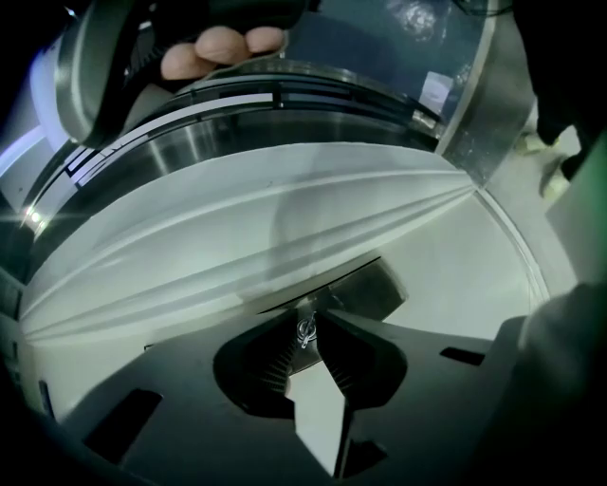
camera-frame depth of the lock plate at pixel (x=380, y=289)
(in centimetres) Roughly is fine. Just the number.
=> 16
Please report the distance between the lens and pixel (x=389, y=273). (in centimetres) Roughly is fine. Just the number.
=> 17
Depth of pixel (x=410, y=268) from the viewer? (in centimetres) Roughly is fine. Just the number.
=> 18
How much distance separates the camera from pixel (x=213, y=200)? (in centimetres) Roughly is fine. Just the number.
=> 14
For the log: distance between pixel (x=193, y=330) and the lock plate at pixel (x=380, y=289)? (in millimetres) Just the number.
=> 217
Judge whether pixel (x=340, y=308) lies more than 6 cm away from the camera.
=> yep
